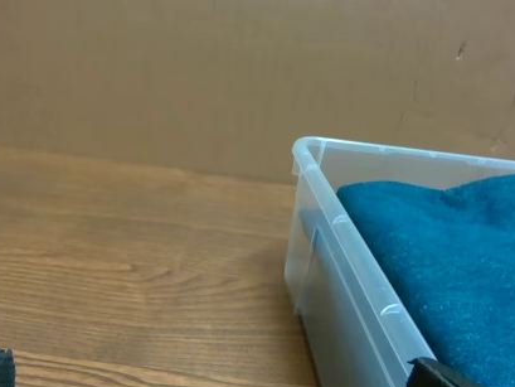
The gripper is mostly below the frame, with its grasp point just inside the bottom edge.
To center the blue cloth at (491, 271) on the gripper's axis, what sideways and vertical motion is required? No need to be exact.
16 cm to the right, 5 cm down
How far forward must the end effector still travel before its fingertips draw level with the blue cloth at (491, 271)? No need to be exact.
13 cm
